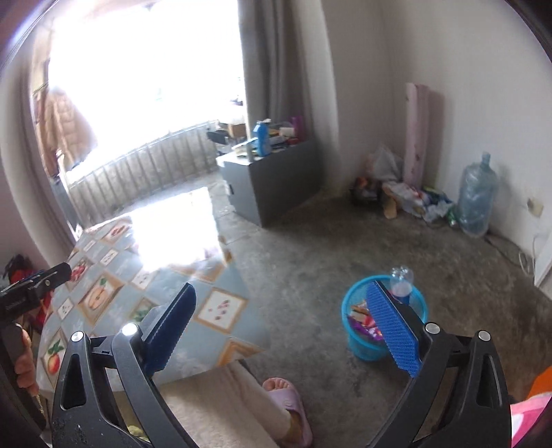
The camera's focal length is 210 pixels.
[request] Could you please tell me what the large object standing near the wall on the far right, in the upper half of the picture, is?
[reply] A large, clear bluish water bottle
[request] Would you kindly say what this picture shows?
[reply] It shows a room with a patterned surface on the left, a grey floor, and a round blue container on the floor, with black gripper parts in the foreground.
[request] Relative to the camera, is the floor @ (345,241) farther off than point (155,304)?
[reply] yep
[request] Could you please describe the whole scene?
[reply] A bright window with curtains lights a room with pale walls and a grey floor, and a long surface with a colourful diamond pattern runs along the left side. A dark grey cabinet-like unit with items on top stands beyond it, while a round blue container sits on the floor and a large water bottle and assorted items are near the walls. Black gripper parts are visible along the bottom and left edges.
